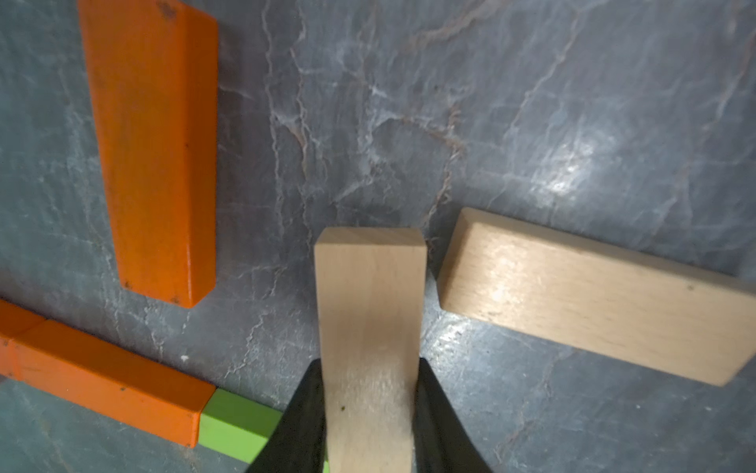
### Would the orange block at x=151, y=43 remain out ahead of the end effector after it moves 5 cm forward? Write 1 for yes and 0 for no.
0

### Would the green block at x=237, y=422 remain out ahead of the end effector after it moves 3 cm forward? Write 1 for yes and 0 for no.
0

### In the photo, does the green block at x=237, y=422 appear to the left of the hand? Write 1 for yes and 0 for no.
1

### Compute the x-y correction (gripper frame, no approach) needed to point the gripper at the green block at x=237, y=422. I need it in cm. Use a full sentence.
The sideways and vertical offset from the gripper's axis to the green block at x=237, y=422 is 6.7 cm to the left and 4.9 cm down.

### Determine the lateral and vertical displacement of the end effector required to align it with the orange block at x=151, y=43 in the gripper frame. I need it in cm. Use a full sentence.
The in-plane displacement from the gripper axis to the orange block at x=151, y=43 amounts to 6.4 cm to the left and 9.8 cm up.

